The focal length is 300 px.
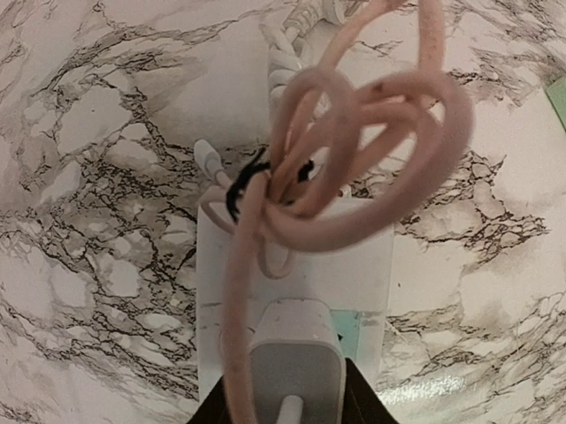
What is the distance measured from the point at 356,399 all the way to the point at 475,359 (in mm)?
122

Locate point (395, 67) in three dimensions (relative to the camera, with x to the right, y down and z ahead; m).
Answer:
(0.059, -0.083, 0.144)

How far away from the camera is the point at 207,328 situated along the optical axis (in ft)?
0.373

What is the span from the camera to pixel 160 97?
147mm

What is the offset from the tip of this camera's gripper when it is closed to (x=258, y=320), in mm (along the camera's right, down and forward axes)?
(-13, -13, 20)

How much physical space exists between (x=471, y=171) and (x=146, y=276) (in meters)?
0.185

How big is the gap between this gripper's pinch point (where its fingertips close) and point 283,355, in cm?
2.9

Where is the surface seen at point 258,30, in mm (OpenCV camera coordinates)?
(-17, -106, 146)

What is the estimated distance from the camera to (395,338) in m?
0.141

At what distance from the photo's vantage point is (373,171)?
0.142 m

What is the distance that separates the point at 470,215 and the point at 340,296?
89 millimetres

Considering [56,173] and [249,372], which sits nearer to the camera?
[249,372]

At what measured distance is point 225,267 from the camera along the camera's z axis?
11.3 centimetres

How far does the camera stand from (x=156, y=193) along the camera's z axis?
0.146 meters

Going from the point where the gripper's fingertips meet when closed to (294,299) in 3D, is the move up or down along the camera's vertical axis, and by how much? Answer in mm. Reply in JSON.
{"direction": "up", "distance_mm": 22}

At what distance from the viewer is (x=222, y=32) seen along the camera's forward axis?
0.481 feet

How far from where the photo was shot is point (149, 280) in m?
0.145

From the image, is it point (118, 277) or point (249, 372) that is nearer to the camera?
point (249, 372)

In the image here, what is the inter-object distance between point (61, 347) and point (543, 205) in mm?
323

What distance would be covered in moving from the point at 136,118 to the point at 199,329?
117 millimetres

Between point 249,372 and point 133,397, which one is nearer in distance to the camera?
point 249,372

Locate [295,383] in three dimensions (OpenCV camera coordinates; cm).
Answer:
(0.2, 4.4, 7.0)

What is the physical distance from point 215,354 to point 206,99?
0.409 ft

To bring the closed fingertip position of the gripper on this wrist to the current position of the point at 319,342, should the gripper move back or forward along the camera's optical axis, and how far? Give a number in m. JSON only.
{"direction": "back", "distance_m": 0.022}

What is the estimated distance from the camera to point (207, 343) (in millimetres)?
114
